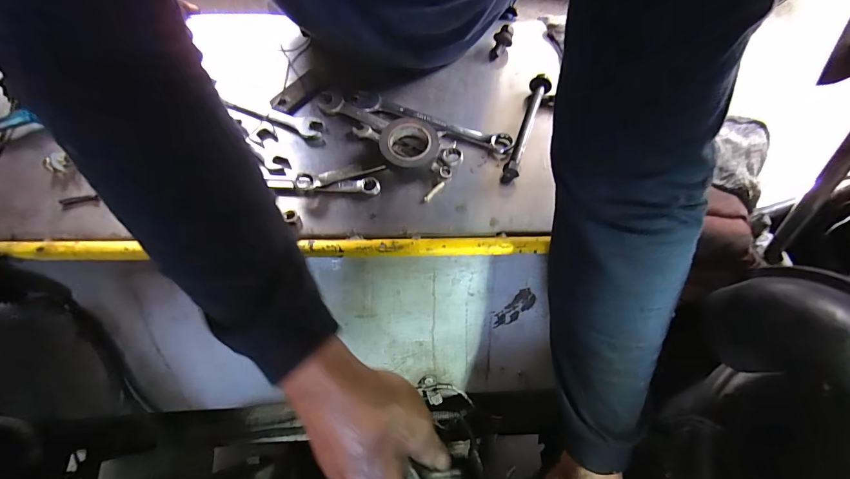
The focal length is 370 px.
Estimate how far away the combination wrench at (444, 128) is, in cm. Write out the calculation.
Edge pixels: (346, 96), (513, 147)
Physical span parallel to the image plane ≈ 19.1 cm
Span in pixels = √((513 − 346)² + (147 − 96)²) = 175 px
Distance from the camera = focal length × physical span ÷ span in pixels = 370 × 19.1 ÷ 175 = 40.4 cm
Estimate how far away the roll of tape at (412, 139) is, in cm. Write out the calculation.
Edge pixels: (378, 142), (440, 142)
Physical span parallel to the image plane ≈ 6.3 cm
Span in pixels = 440 − 378 = 62 px
Distance from the camera = focal length × physical span ÷ span in pixels = 370 × 6.3 ÷ 62 = 37.6 cm
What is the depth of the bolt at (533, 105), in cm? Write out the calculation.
Edge pixels: (545, 74), (503, 184)
Physical span parallel to the image plane ≈ 12.8 cm
Span in pixels = √((545 − 503)² + (184 − 74)²) = 118 px
Distance from the camera = focal length × physical span ÷ span in pixels = 370 × 12.8 ÷ 118 = 40.1 cm
